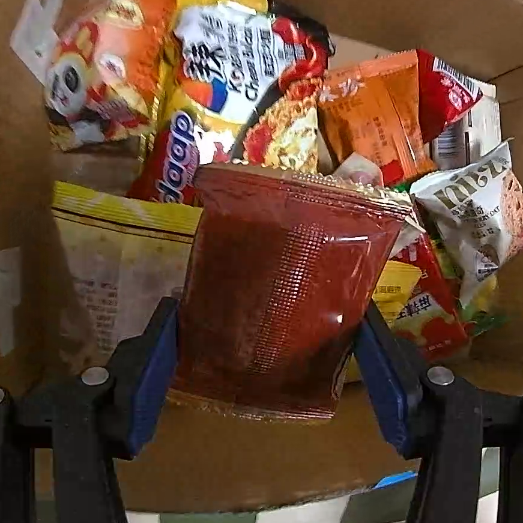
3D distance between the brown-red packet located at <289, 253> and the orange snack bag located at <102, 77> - 0.11 meters.
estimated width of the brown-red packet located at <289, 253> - 0.05 meters.
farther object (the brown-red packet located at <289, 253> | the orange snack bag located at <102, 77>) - The orange snack bag.
